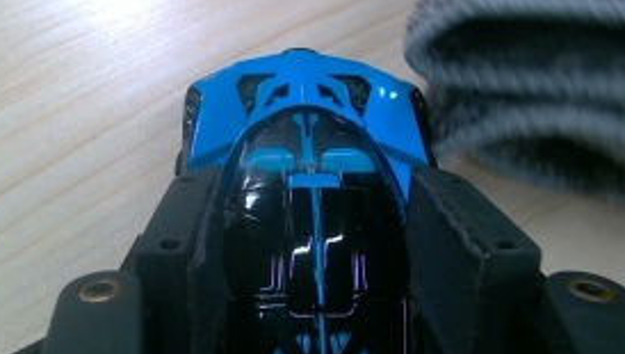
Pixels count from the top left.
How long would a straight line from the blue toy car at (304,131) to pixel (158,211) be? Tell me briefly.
About 4.7 cm, straight-line.
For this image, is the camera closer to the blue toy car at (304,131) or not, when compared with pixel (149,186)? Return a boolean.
true
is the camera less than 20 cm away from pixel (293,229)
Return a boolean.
true
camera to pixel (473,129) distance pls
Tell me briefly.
About 13.0 cm.
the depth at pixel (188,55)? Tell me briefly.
Estimated at 17.6 cm.
